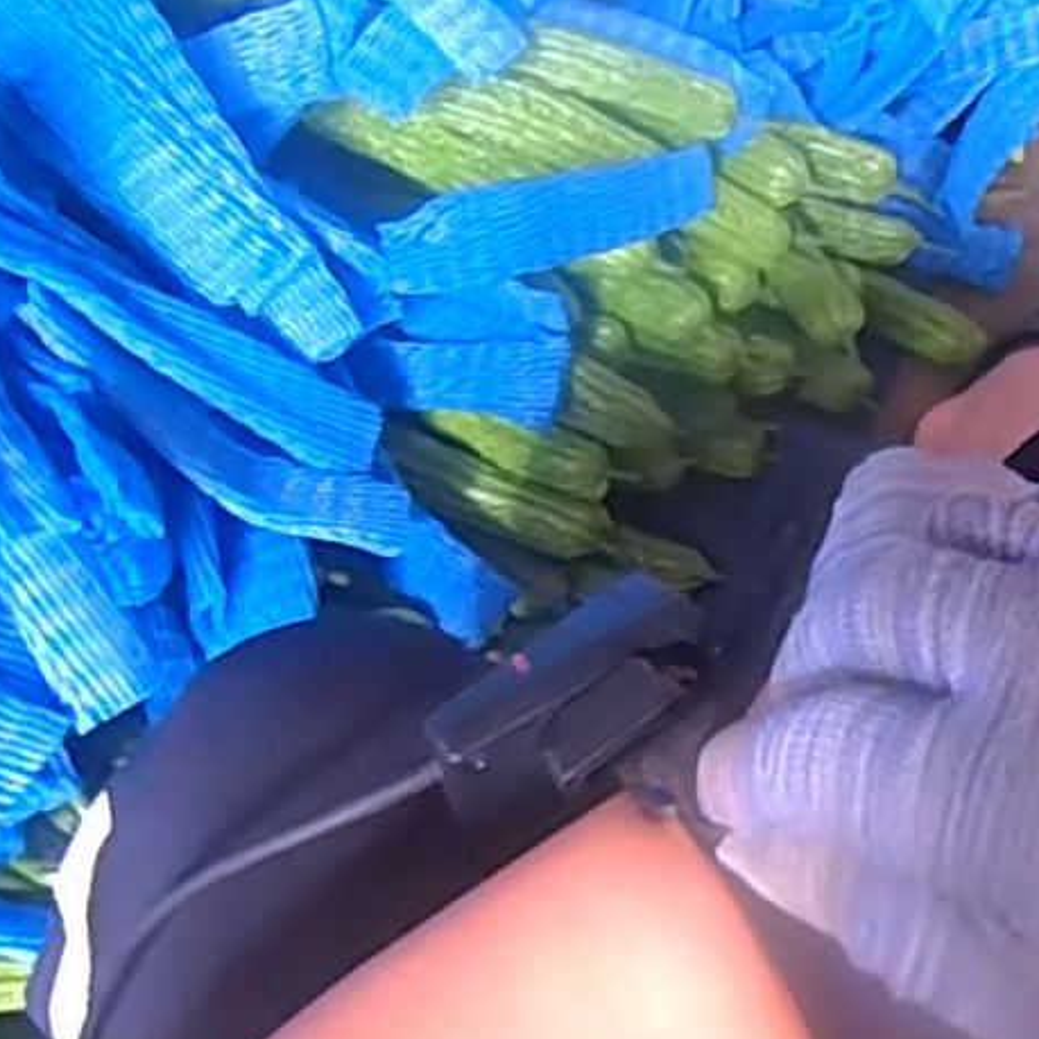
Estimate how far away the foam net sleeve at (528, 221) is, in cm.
85.9
